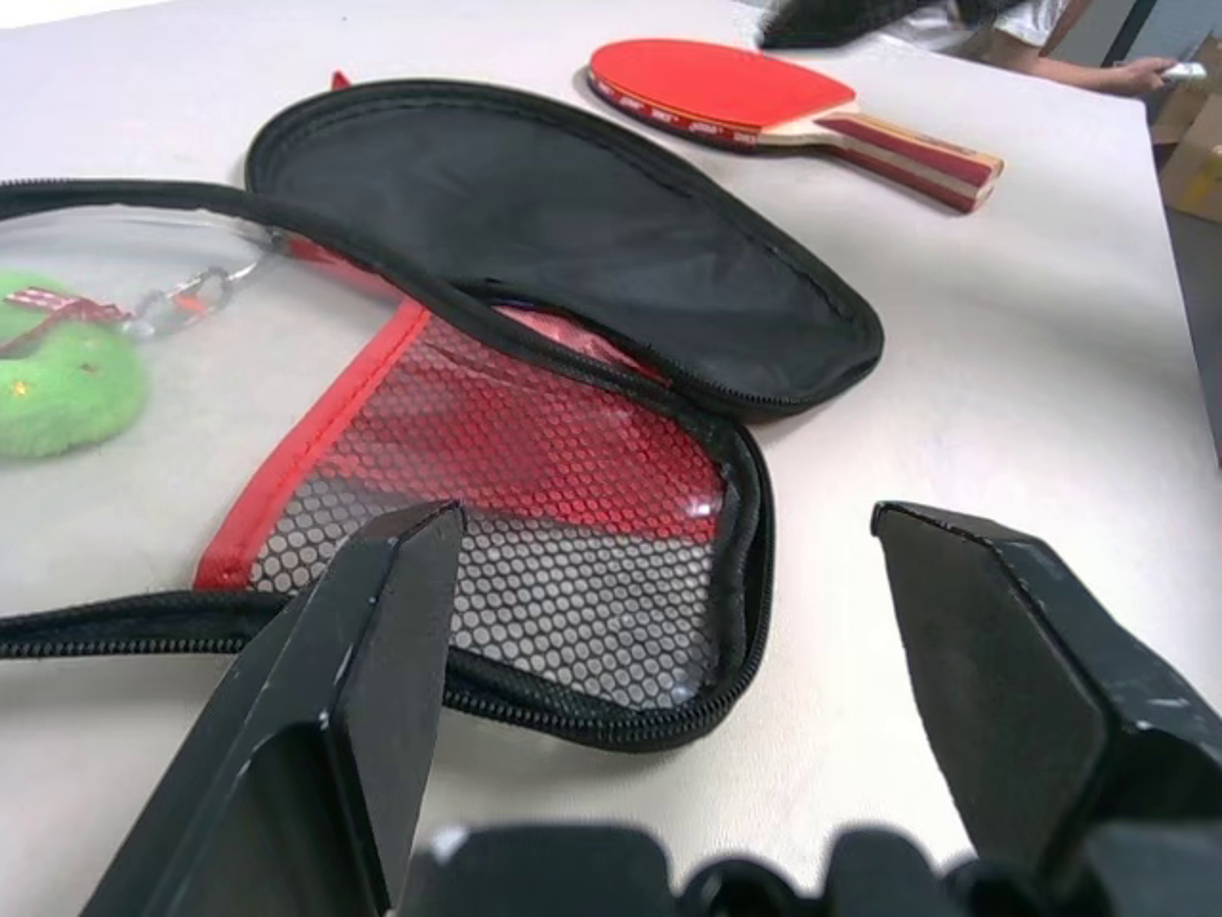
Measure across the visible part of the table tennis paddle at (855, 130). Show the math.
Real size: about 24.4 cm
Opposite edges: (593, 61), (1000, 169)
Size in the image = sqrt((1000 - 593)^2 + (169 - 61)^2) = 421 px
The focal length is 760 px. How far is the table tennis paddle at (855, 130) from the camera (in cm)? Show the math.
Depth = focal length * real size / size in the image = 760 * 24.4 / 421 = 44.0 cm
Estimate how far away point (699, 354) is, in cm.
24.5
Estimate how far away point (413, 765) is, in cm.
7.6
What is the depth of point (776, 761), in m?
0.159
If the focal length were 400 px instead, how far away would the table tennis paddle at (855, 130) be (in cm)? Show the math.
Depth = focal length * real size / size in the image = 400 * 24.4 / 421 = 23.2 cm
